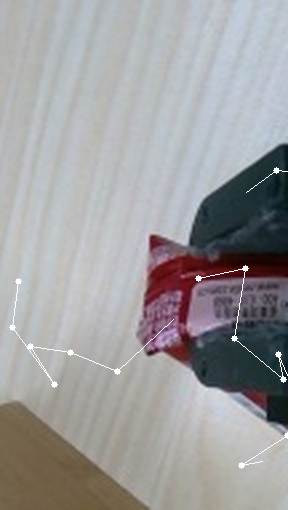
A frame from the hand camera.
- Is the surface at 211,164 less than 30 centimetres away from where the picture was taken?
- yep
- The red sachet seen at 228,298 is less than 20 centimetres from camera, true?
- yep
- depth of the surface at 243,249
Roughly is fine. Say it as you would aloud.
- nine centimetres
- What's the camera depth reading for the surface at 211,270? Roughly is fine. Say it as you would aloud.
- nine centimetres
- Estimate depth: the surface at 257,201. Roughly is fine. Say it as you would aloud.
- eight centimetres
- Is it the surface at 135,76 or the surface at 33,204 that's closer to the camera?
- the surface at 135,76
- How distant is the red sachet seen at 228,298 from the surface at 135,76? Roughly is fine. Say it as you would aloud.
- thirteen centimetres
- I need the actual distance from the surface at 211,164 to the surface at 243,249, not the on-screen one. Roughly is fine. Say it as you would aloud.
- ten centimetres
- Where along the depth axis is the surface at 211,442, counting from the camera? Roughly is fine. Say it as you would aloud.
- eighteen centimetres
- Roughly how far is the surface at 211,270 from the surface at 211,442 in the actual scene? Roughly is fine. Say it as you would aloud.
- eleven centimetres
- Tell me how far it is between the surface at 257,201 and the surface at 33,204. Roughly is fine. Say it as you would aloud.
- seventeen centimetres
